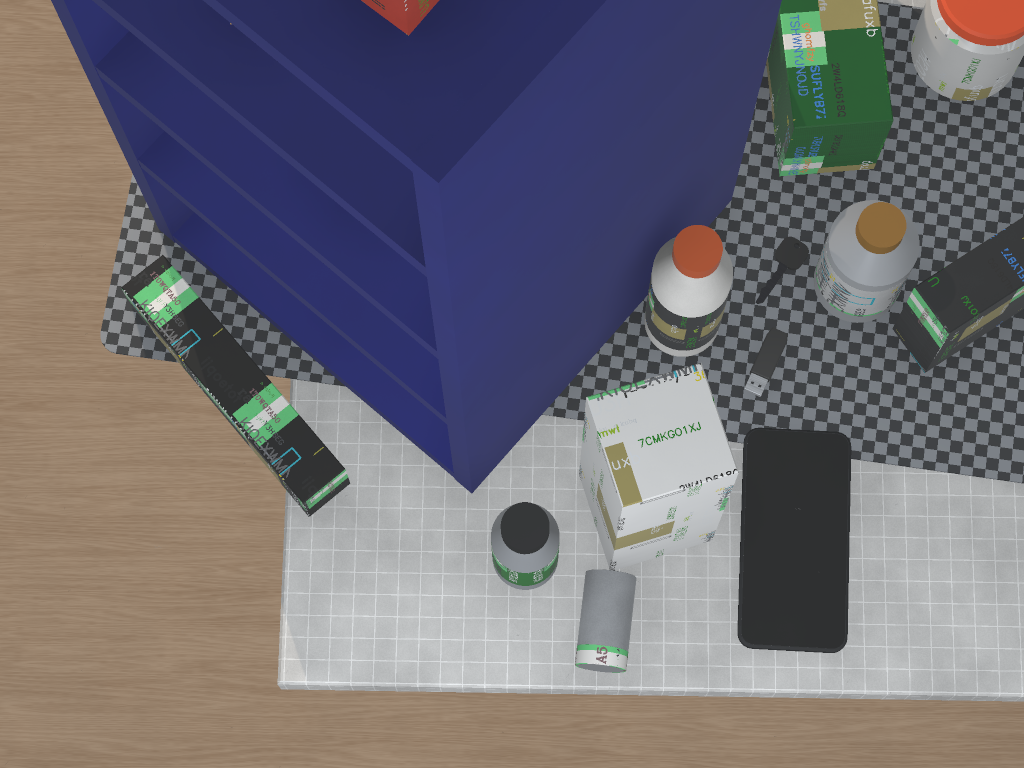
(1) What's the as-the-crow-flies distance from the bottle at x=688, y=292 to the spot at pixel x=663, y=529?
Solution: around 0.15 m
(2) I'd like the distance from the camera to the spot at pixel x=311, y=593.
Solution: around 1.53 m
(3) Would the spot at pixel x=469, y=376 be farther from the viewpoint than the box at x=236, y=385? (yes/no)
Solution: no
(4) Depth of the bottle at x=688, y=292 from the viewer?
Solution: around 1.45 m
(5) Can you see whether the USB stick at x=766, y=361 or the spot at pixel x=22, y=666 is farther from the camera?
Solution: the spot at pixel x=22, y=666
